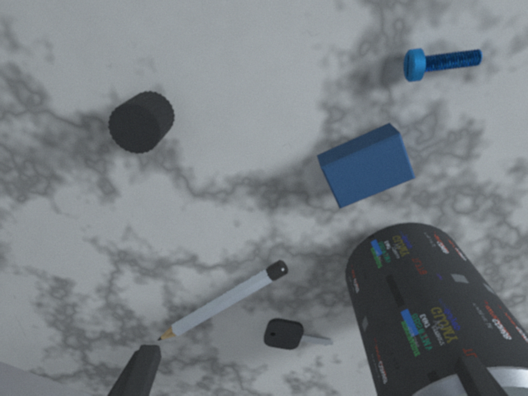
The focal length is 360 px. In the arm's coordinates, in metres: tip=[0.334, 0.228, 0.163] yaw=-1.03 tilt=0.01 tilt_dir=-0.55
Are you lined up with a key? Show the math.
Key: at (289, 335)
Where the gripper would land: (292, 211)
Offset right in the image ≈ 0.004 m
Offset up in the image ≈ -0.104 m
Image right, in the arm's axes = (cos(yaw), sin(yaw)) = (cos(-1.03), sin(-1.03)) = (0.515, -0.857)
Image up, in the arm's axes = (-sin(yaw), cos(yaw)) = (0.857, 0.515)
Move = offset right * image right + offset up * image up = 0.004 * (0.515, -0.857) + (-0.104) * (0.857, 0.515) = (-0.087, -0.057) m
New position = tip + move = (0.334, 0.228) + (-0.087, -0.057) = (0.247, 0.171) m
Distance to move = sqrt((-0.087)^2 + (-0.057)^2) = 0.104 m
Lined up (within 0.02 m)? 0.104 >= 0.02, so no
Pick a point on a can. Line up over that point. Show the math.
Can: at (430, 314)
Where the gripper would land: (292, 211)
Offset right in the image ≈ 0.057 m
Offset up in the image ≈ -0.006 m
Image right, in the arm's axes = (cos(yaw), sin(yaw)) = (cos(-1.03), sin(-1.03)) = (0.515, -0.857)
Image up, in the arm's axes = (-sin(yaw), cos(yaw)) = (0.857, 0.515)
Move = offset right * image right + offset up * image up = 0.057 * (0.515, -0.857) + (-0.006) * (0.857, 0.515) = (0.024, -0.052) m
New position = tip + move = (0.334, 0.228) + (0.024, -0.052) = (0.358, 0.176) m
Distance to move = sqrt(0.024^2 + (-0.052)^2) = 0.057 m
Lined up before the move (within 0.02 m)? 0.057 >= 0.02, so no
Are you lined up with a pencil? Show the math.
Pencil: at (228, 299)
Where the gripper would land: (292, 211)
Offset right in the image ≈ -0.040 m
Offset up in the image ≈ -0.065 m
Image right, in the arm's axes = (cos(yaw), sin(yaw)) = (cos(-1.03), sin(-1.03)) = (0.515, -0.857)
Image up, in the arm's axes = (-sin(yaw), cos(yaw)) = (0.857, 0.515)
Move = offset right * image right + offset up * image up = -0.040 * (0.515, -0.857) + (-0.065) * (0.857, 0.515) = (-0.076, 0.001) m
New position = tip + move = (0.334, 0.228) + (-0.076, 0.001) = (0.258, 0.229) m
Distance to move = sqrt((-0.076)^2 + 0.001^2) = 0.076 m
Lined up (within 0.02 m)? 0.076 >= 0.02, so no
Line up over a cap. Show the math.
Cap: at (141, 122)
Where the gripper would land: (292, 211)
Offset right in the image ≈ -0.076 m
Offset up in the image ≈ 0.062 m
Image right, in the arm's axes = (cos(yaw), sin(yaw)) = (cos(-1.03), sin(-1.03)) = (0.515, -0.857)
Image up, in the arm's axes = (-sin(yaw), cos(yaw)) = (0.857, 0.515)
Move = offset right * image right + offset up * image up = -0.076 * (0.515, -0.857) + 0.062 * (0.857, 0.515) = (0.014, 0.097) m
New position = tip + move = (0.334, 0.228) + (0.014, 0.097) = (0.348, 0.325) m
Distance to move = sqrt(0.014^2 + 0.097^2) = 0.098 m
Lined up before the move (within 0.02 m)? 0.098 >= 0.02, so no
